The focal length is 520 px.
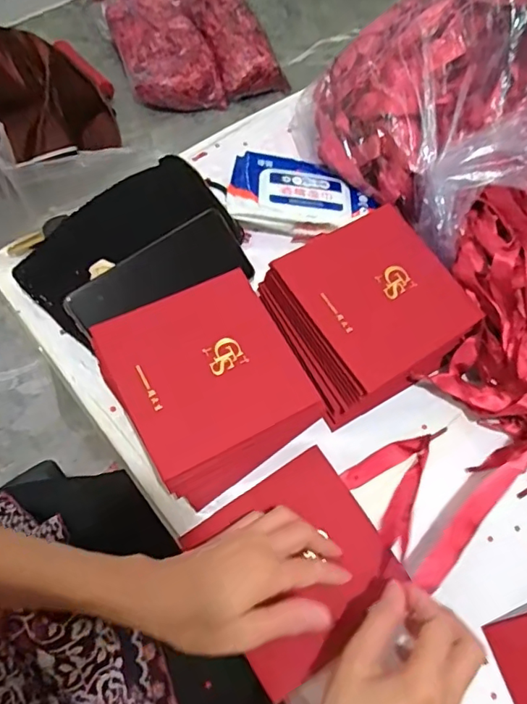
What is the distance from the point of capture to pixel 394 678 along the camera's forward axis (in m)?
0.32

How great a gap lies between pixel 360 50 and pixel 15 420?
1102mm

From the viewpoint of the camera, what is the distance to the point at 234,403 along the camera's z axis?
424 mm

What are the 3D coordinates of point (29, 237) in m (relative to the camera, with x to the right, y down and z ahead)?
(-0.218, -0.106, 0.486)

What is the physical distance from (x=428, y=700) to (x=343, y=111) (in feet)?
1.64

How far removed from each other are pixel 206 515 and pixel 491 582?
0.806 feet

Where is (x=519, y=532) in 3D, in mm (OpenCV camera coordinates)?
(224, 158, 446)

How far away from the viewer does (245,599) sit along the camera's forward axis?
0.32 metres

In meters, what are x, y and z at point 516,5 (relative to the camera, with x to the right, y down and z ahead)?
(0.244, -0.333, 0.505)

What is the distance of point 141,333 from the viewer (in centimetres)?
41.9

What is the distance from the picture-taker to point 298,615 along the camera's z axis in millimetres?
330

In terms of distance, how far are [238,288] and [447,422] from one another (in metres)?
0.23

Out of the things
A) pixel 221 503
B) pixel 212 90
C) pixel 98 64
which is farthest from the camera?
pixel 98 64

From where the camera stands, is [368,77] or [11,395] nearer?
[368,77]

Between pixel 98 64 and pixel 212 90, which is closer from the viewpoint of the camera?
pixel 212 90

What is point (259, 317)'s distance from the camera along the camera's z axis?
1.445ft

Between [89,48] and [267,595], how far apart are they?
1850 mm

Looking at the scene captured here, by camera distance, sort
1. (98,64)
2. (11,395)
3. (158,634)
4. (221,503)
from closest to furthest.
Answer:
(158,634), (221,503), (11,395), (98,64)

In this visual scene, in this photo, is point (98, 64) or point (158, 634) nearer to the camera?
point (158, 634)

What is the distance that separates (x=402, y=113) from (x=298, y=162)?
11.5cm

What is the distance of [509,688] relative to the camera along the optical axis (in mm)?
395

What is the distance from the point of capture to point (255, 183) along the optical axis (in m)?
0.54

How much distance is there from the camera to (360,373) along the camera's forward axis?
16.48 inches
